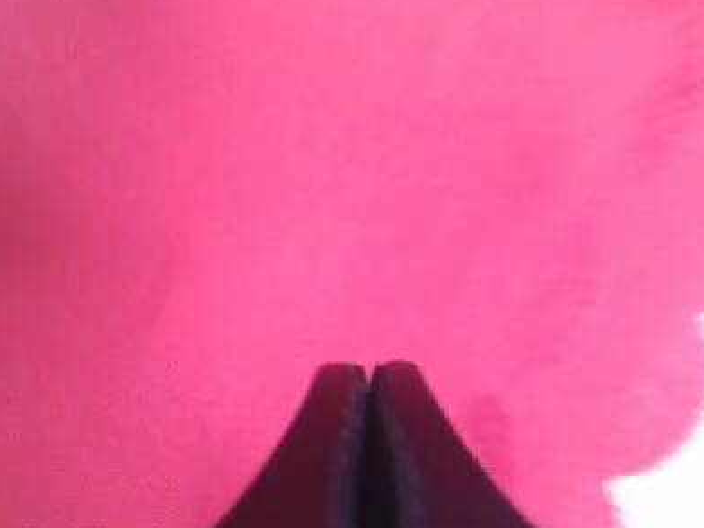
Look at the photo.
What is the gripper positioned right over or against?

Bright pink material

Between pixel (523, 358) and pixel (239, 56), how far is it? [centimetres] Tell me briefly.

7.8 centimetres or so.

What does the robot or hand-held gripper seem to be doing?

It seems to be handling or reaching for a piece of soft material, possibly a cloth.

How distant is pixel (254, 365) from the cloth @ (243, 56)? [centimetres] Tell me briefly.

Roughly 5.9 centimetres.

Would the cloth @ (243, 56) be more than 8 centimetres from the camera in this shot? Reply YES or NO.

YES

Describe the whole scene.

A soft-looking, bright pink material fills almost the whole view, with slightly darker areas along the left. Two dark gripper fingers come in from the bottom with their tips close together. A small bright white area shows in the lower right corner, and the picture is blurry.

